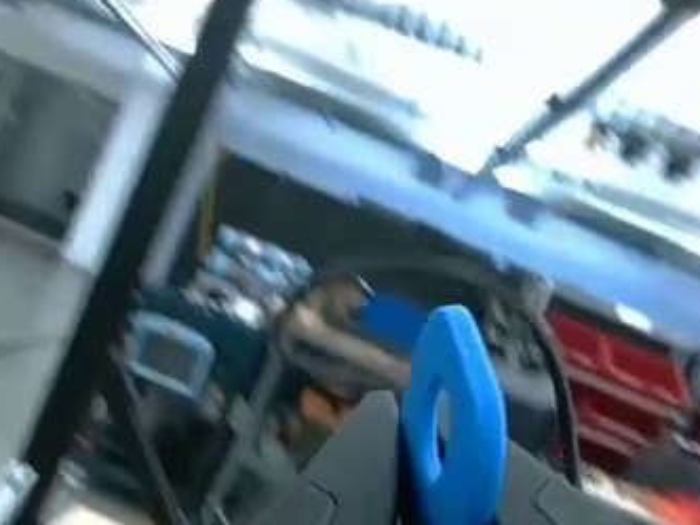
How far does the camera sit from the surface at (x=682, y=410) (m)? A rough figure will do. About 4.0 m.
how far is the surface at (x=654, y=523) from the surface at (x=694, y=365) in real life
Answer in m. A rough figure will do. About 1.6 m.
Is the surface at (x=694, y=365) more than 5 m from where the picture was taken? Nope.
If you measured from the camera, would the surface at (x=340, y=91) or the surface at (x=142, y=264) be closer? The surface at (x=142, y=264).
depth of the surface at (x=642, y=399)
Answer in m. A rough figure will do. About 3.9 m.
